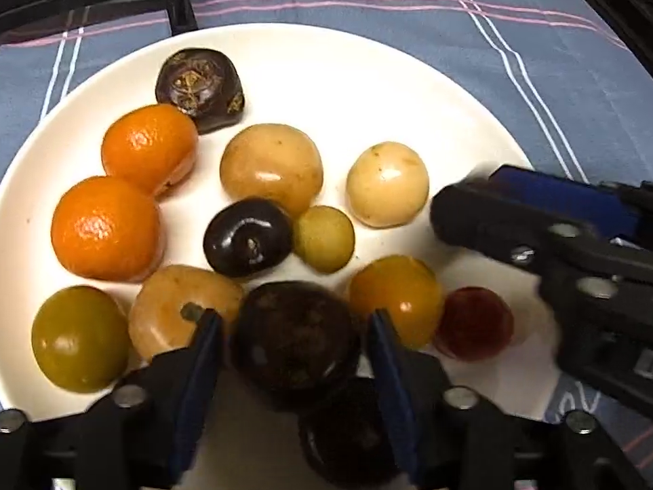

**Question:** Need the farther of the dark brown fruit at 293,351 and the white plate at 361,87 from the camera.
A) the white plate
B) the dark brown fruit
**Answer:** A)

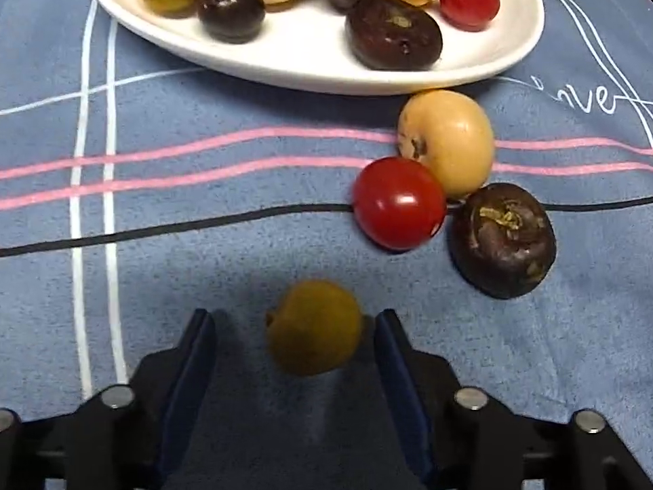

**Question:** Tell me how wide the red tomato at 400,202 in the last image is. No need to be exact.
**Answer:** 3 centimetres

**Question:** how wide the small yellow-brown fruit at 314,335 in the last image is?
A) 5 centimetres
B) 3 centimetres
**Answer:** B)

